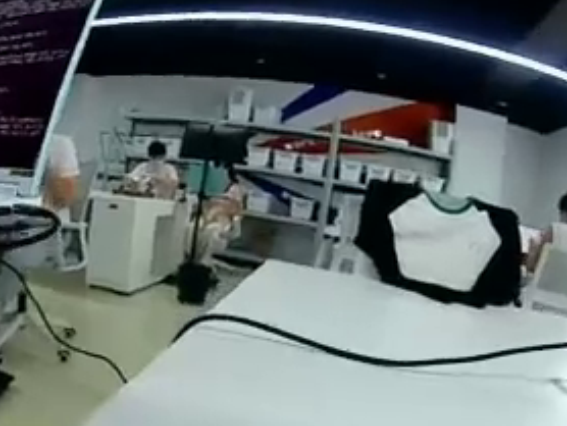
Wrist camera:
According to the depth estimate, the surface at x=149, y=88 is 558 centimetres from the camera.
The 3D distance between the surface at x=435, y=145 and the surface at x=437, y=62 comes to 103 centimetres.
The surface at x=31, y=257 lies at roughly 171 centimetres from the camera.
